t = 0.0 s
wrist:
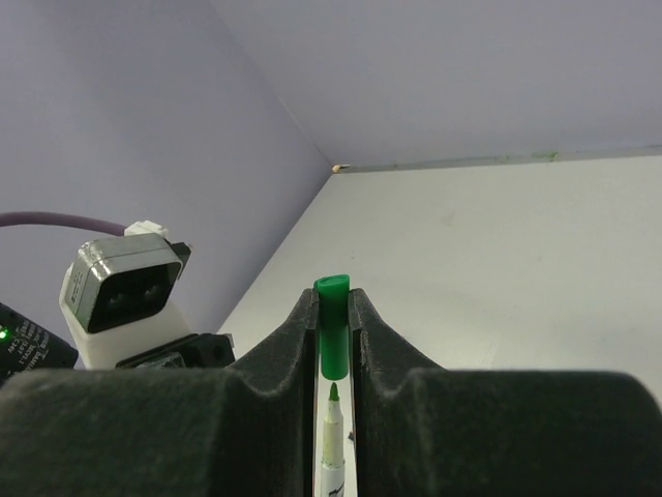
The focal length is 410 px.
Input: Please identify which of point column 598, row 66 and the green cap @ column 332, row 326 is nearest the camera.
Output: the green cap @ column 332, row 326
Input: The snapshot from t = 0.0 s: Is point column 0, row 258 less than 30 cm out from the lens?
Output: no
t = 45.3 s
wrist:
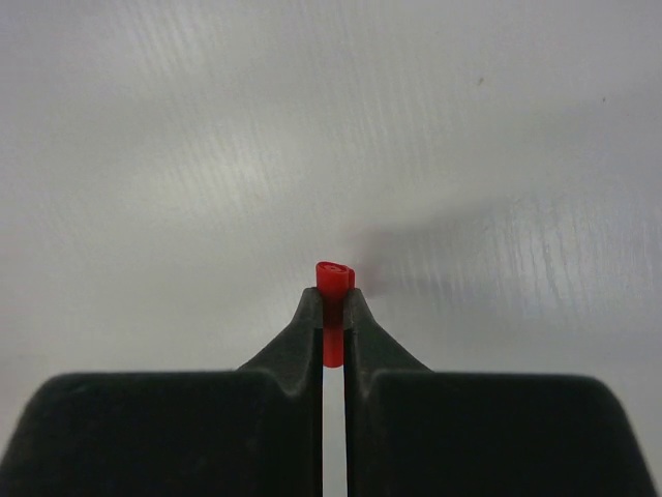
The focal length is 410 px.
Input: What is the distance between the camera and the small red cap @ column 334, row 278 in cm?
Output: about 14.0 cm
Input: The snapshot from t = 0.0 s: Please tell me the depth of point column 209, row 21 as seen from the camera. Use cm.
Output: about 76.4 cm
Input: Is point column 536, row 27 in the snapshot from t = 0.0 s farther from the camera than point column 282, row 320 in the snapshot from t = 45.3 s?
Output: yes
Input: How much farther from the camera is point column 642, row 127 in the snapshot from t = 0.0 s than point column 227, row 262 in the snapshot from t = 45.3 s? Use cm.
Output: 30.9 cm
